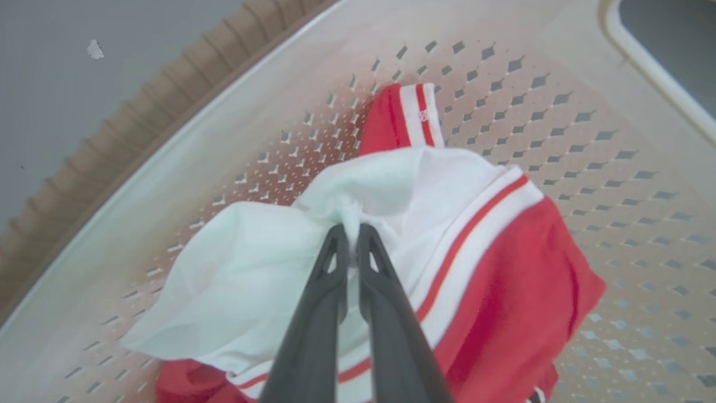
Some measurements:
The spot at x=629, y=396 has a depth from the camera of 13.8 centimetres.
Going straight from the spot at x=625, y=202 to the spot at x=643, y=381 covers 8.9 centimetres.
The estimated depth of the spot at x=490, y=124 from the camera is 14.1 centimetres.
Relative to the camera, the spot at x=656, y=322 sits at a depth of 13.6 centimetres.
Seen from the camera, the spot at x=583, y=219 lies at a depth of 14.2 centimetres.
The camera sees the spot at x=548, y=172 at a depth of 14.0 centimetres.
